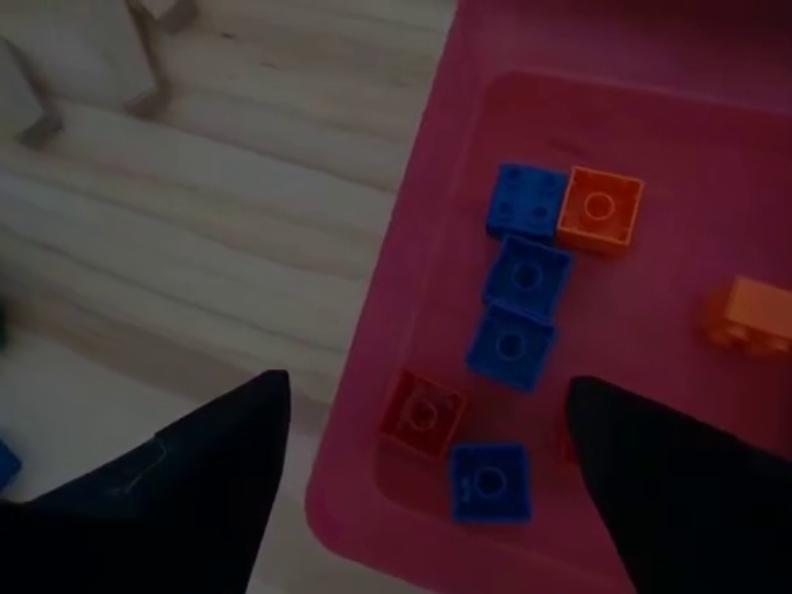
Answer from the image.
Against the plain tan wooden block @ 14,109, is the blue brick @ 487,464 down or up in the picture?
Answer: down
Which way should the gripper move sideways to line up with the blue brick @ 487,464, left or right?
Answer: right
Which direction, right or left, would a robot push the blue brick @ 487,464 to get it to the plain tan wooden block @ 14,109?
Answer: left
